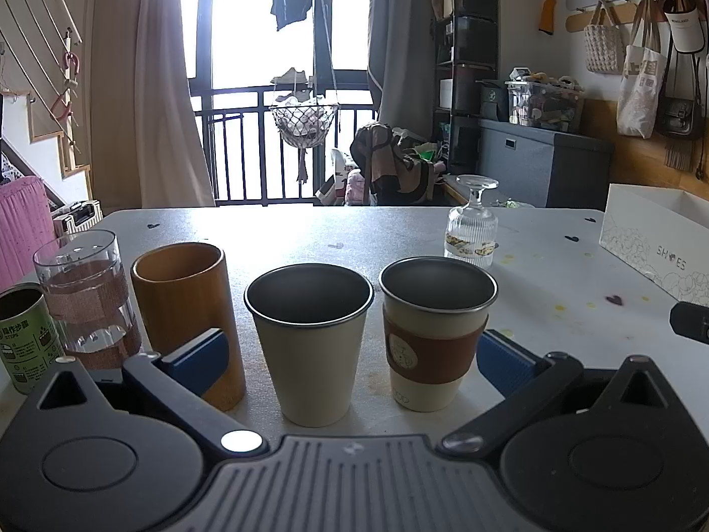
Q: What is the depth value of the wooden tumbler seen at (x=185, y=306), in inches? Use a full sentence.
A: The wooden tumbler seen at (x=185, y=306) lies at roughly 8.6 in from the camera.
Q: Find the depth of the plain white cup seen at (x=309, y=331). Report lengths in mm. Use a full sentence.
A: From where the picture was taken, the plain white cup seen at (x=309, y=331) is about 205 mm away.
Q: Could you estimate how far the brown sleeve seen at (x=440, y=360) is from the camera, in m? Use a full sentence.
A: The depth of the brown sleeve seen at (x=440, y=360) is 0.236 m.
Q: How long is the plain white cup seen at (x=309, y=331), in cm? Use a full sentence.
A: Measured end to end, the plain white cup seen at (x=309, y=331) is approximately 11.3 cm.
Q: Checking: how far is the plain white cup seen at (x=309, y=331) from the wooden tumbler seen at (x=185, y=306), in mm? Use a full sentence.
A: The straight-line distance between the plain white cup seen at (x=309, y=331) and the wooden tumbler seen at (x=185, y=306) is 82 mm.
